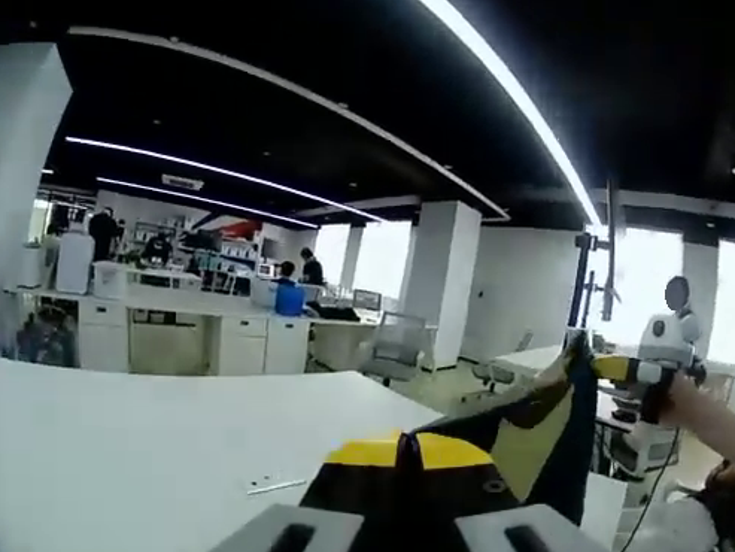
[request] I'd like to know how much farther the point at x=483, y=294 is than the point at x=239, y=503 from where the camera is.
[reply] about 4.98 m
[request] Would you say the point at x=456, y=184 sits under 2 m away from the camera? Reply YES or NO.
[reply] NO
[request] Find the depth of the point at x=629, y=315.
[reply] about 3.36 m
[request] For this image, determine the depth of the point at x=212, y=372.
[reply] about 2.39 m
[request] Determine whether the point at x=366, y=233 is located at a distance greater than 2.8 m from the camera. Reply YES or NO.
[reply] YES
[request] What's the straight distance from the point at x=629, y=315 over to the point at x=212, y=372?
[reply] about 5.22 m
